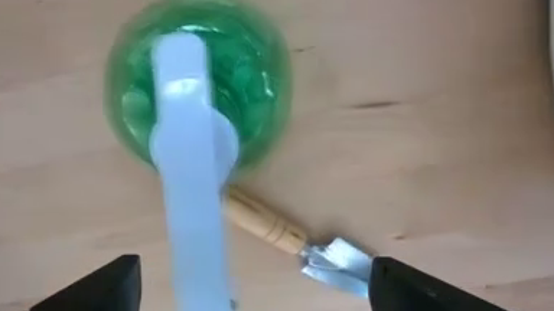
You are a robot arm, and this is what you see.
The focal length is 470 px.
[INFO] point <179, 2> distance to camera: 24.1 centimetres
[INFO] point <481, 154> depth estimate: 29.0 centimetres
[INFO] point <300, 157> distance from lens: 27.9 centimetres
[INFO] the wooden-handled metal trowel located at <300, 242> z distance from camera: 29.2 centimetres
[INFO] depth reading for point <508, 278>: 32.6 centimetres
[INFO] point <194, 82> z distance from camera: 12.1 centimetres
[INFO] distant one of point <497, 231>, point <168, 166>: point <497, 231>
